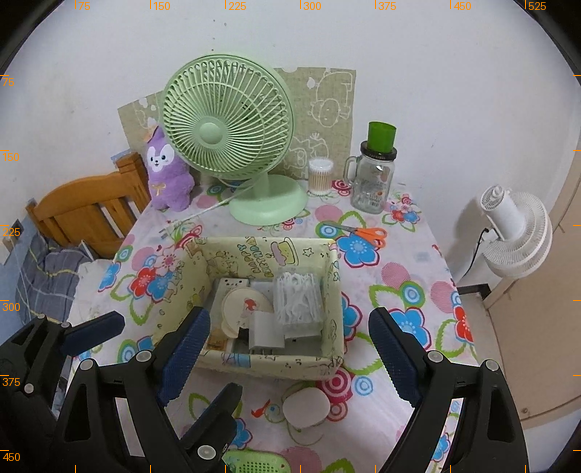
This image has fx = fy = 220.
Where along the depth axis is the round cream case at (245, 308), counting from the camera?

0.290 metres

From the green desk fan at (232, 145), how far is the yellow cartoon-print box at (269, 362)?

0.276 metres

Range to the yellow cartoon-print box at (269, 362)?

0.182 metres

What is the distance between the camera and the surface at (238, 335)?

0.268 metres

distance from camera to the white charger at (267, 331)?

0.259 metres

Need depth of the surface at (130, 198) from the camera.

0.607 metres

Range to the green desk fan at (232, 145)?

0.288 metres

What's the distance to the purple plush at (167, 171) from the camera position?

0.443 metres

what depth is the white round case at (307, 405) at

0.217 metres

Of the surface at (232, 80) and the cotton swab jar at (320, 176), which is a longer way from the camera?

the cotton swab jar at (320, 176)

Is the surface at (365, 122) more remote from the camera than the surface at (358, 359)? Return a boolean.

true

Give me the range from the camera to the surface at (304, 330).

0.261 metres

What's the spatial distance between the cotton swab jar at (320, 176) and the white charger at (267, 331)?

0.350 metres

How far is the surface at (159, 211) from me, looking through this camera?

0.518 metres

